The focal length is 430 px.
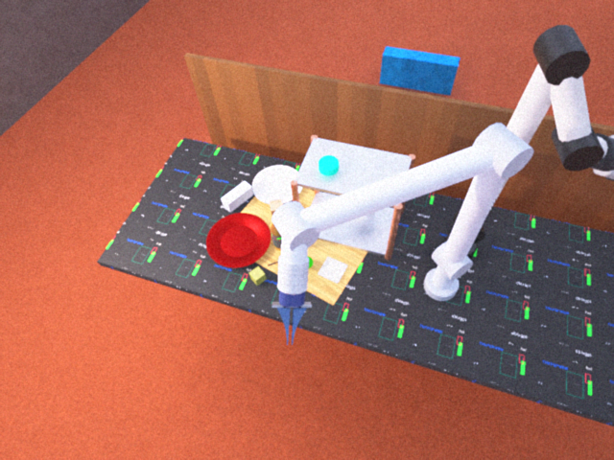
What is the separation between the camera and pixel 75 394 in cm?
204.6

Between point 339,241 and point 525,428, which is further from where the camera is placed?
point 525,428

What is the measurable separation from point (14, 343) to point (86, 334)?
36.8 cm

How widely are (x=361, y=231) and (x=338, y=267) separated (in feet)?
0.496

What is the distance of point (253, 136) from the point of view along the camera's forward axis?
1.832m

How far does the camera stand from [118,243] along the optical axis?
1434mm

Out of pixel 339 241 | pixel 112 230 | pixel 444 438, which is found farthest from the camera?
pixel 112 230

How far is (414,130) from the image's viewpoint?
1518mm

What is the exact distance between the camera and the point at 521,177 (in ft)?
5.017

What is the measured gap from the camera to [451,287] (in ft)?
4.079

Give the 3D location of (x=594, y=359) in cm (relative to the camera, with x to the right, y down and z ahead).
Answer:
(76.3, 34.5, 114.4)

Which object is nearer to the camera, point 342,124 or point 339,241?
point 339,241

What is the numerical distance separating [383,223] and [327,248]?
0.662ft

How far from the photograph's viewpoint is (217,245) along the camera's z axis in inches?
55.05

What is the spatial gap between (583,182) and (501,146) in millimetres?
895

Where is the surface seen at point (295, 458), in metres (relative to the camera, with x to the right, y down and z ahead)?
(-0.051, 0.981, 1.845)

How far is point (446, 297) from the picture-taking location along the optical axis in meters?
1.237

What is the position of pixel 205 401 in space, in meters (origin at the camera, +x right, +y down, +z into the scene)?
(-0.469, 0.794, 1.997)

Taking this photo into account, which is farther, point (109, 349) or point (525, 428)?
point (109, 349)

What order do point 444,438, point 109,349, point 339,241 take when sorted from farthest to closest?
point 109,349, point 444,438, point 339,241

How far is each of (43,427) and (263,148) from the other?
162.3cm

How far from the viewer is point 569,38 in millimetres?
760

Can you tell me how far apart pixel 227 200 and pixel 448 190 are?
86.5cm
